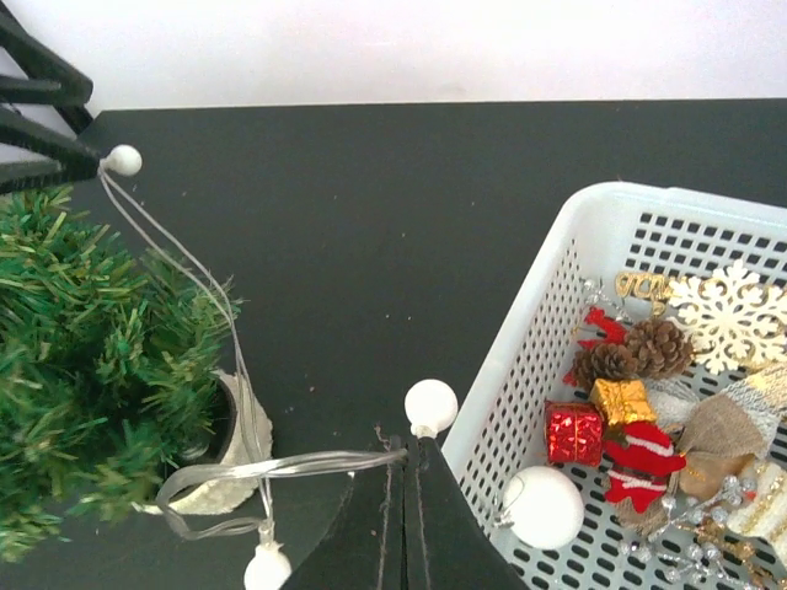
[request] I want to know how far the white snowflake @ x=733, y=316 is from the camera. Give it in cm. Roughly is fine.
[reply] 34 centimetres
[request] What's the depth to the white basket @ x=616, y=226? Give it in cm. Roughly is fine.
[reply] 36 centimetres
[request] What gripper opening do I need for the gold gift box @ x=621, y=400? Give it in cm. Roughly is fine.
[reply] 3 centimetres
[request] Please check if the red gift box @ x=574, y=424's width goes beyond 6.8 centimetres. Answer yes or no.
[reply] no
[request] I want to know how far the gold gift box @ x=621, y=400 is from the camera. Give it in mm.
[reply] 320 millimetres
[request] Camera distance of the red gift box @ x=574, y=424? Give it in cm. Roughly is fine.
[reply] 31 centimetres
